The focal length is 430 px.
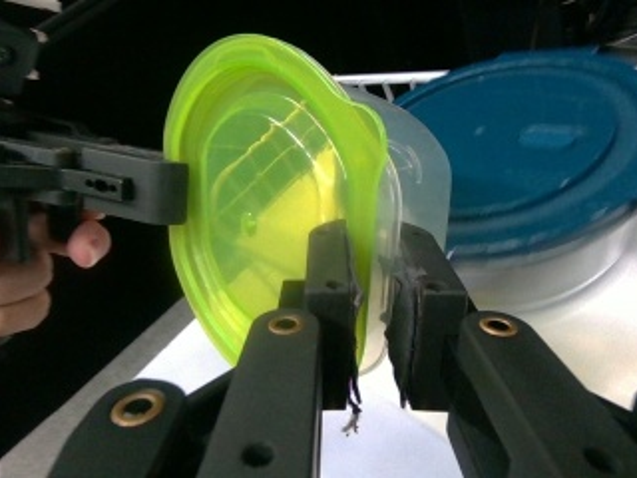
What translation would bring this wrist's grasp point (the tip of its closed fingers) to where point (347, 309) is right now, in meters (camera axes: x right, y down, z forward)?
(-0.005, 0.006, -0.037)

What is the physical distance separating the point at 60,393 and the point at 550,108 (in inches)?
60.30

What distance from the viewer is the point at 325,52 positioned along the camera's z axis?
1.465m

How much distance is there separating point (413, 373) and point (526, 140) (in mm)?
152

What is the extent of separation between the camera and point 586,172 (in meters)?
0.165

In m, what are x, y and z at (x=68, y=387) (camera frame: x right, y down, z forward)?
(-0.766, 0.455, 1.328)

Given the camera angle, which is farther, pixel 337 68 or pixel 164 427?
pixel 337 68

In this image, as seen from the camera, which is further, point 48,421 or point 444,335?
point 48,421

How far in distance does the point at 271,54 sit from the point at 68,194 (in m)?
0.113

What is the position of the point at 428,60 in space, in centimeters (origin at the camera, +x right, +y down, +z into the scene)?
(39.9, -64.2, 154.8)

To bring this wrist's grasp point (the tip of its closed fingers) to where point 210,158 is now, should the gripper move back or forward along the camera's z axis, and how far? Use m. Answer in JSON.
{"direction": "forward", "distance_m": 0.039}

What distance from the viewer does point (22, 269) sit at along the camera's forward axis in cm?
20.0

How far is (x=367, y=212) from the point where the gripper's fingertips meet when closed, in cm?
2.0

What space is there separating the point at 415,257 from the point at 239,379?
0.046m

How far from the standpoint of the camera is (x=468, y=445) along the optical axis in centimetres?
6.9

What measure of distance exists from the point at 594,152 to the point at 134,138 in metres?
1.103

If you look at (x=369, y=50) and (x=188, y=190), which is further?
(x=369, y=50)

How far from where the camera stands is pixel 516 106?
210 millimetres

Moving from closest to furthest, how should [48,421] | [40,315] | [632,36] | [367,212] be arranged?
1. [367,212]
2. [40,315]
3. [48,421]
4. [632,36]

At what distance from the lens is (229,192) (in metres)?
0.148

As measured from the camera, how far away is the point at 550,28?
55.38 inches

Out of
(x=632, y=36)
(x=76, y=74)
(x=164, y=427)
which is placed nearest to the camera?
(x=164, y=427)

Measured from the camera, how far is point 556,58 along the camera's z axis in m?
0.224

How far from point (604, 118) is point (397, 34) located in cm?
147.2

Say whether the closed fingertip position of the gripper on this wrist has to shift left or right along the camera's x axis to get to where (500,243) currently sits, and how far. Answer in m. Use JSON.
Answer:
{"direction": "right", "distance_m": 0.056}

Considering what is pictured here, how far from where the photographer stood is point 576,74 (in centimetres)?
20.9

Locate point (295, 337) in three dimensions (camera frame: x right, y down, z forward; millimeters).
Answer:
(-4, 15, 67)
